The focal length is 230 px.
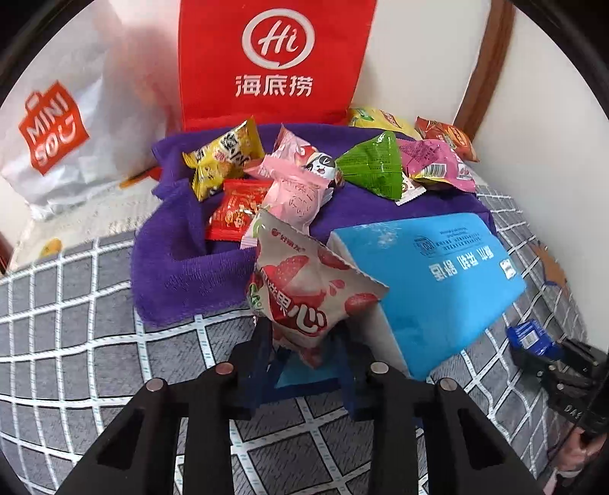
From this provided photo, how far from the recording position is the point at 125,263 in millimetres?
141

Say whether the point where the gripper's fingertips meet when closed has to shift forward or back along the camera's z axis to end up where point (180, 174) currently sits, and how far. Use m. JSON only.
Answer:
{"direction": "forward", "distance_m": 0.047}

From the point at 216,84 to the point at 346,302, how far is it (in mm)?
270

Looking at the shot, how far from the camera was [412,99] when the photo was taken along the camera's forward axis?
394 mm

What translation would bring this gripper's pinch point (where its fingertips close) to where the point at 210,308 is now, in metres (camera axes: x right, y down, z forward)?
(-0.055, -0.008, 0.005)

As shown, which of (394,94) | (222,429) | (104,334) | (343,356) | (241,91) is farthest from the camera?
(394,94)

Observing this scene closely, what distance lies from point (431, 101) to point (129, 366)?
0.703 meters

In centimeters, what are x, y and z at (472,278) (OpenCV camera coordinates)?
(10.2, 0.8, 11.2)

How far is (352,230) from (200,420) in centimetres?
10.8

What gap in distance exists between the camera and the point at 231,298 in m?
0.137

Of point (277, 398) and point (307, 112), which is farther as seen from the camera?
point (307, 112)

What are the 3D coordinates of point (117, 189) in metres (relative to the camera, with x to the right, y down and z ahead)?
(-0.215, -0.088, 0.203)

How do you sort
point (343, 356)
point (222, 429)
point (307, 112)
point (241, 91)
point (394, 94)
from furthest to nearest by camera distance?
point (394, 94)
point (307, 112)
point (241, 91)
point (343, 356)
point (222, 429)

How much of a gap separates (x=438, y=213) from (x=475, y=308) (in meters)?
0.174

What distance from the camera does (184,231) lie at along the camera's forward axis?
0.450 ft

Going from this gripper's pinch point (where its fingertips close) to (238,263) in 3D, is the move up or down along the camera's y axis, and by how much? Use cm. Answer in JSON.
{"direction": "up", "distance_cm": 3.5}

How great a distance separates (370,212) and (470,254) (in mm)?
111

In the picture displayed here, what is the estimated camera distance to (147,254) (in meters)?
0.114

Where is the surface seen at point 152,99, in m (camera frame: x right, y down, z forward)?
(-0.172, -0.192, 0.180)

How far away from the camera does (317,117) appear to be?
270 mm

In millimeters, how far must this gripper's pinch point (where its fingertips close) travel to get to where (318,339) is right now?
30

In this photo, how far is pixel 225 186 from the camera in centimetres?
18.3

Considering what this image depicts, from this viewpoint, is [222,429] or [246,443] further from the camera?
[246,443]

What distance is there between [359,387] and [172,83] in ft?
1.250

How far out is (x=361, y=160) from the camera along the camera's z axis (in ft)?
0.724

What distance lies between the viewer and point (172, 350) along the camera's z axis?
120 millimetres

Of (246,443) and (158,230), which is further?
(158,230)
